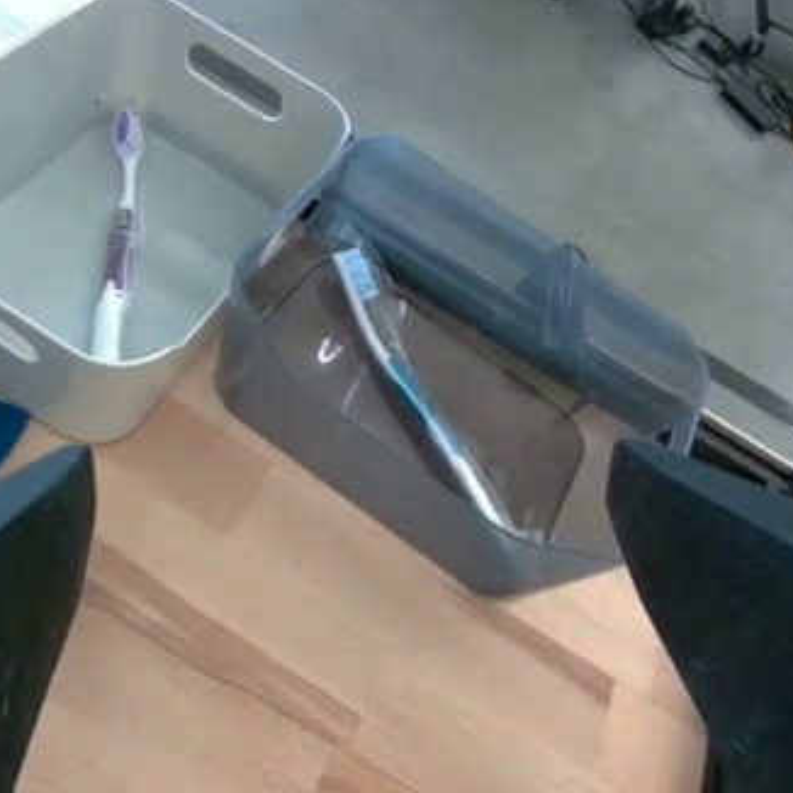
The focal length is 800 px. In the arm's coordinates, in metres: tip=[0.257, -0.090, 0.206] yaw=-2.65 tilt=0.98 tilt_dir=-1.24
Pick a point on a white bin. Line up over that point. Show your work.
White bin: at (96, 195)
Where the gripper would land: (183, 738)
Gap right in the picture ≈ -0.068 m
Gap up in the picture ≈ 0.251 m
Picture right, in the arm's axes = (cos(yaw), sin(yaw)) = (cos(-2.65), sin(-2.65)) = (-0.882, -0.472)
Picture up, in the arm's axes = (-sin(yaw), cos(yaw)) = (0.472, -0.882)
Move = gap right · picture right + gap up · picture up = -0.068 · (-0.882, -0.472) + 0.251 · (0.472, -0.882) = (0.178, -0.189) m
New position = tip + move = (0.257, -0.090) + (0.178, -0.189) = (0.435, -0.279) m
Distance to move = √(0.178² + (-0.189)²) = 0.260 m
Lined up before the move (within 0.02 m)? 0.260 ≥ 0.02, so no
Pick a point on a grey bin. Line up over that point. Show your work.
Grey bin: at (482, 414)
Where the gripper would land: (183, 738)
Gap right in the picture ≈ 0.141 m
Gap up in the picture ≈ 0.157 m
Picture right, in the arm's axes = (cos(yaw), sin(yaw)) = (cos(-2.65), sin(-2.65)) = (-0.882, -0.472)
Picture up, in the arm's axes = (-sin(yaw), cos(yaw)) = (0.472, -0.882)
Move = gap right · picture right + gap up · picture up = 0.141 · (-0.882, -0.472) + 0.157 · (0.472, -0.882) = (-0.050, -0.205) m
New position = tip + move = (0.257, -0.090) + (-0.050, -0.205) = (0.207, -0.295) m
Distance to move = √((-0.050)² + (-0.205)²) = 0.211 m
Lined up before the move (within 0.02 m)? 0.211 ≥ 0.02, so no
